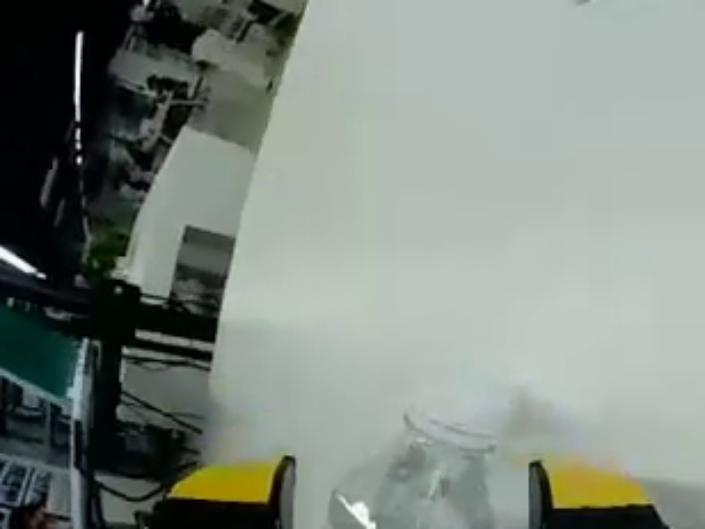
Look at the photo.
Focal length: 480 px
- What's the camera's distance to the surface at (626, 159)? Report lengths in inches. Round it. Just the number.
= 6
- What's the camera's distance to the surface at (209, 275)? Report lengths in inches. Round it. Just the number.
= 76
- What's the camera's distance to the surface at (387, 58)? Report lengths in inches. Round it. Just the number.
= 14
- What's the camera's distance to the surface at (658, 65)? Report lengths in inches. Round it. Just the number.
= 6
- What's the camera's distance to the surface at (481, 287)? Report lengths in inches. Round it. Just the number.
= 8
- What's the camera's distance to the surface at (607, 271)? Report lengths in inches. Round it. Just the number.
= 6
